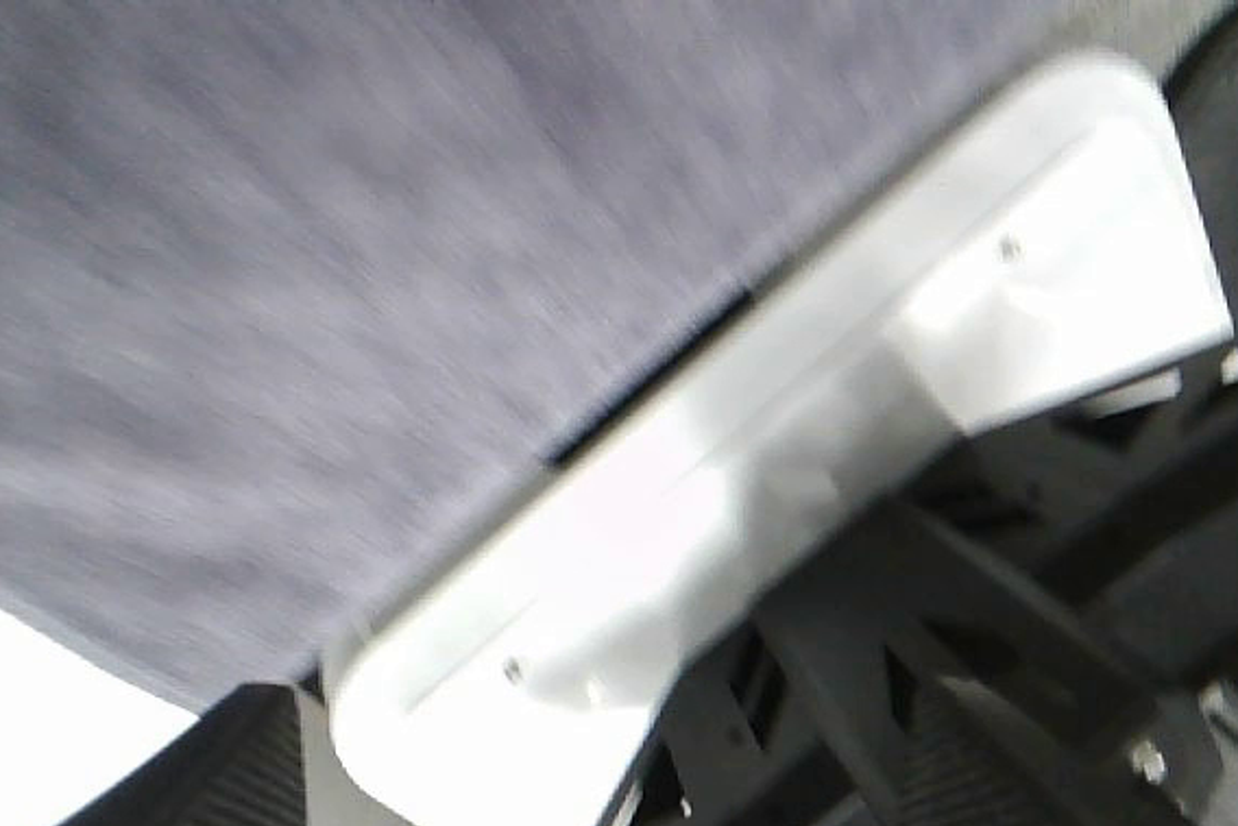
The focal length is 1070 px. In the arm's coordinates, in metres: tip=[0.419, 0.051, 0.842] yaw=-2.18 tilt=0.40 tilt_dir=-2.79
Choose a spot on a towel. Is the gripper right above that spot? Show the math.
Towel: pixel (349, 262)
Where the gripper would land: (417, 348)
Error right in the image ~ -0.011 m
Error up in the image ~ 0.018 m
Image right, in the arm's axes = (cos(yaw), sin(yaw)) = (cos(-2.18), sin(-2.18)) = (-0.572, -0.820)
Image up, in the arm's axes = (-sin(yaw), cos(yaw)) = (0.820, -0.572)
Move = error right * image right + error up * image up = -0.011 * (-0.572, -0.820) + 0.018 * (0.820, -0.572) = (0.021, -0.001) m
Goal = tip + move = (0.419, 0.051) + (0.021, -0.001) = (0.440, 0.050) m
Distance to move = sqrt(0.021**2 + (-0.001)**2) = 0.021 m
Lined up (within 0.02 m)? 0.021 >= 0.02, so no
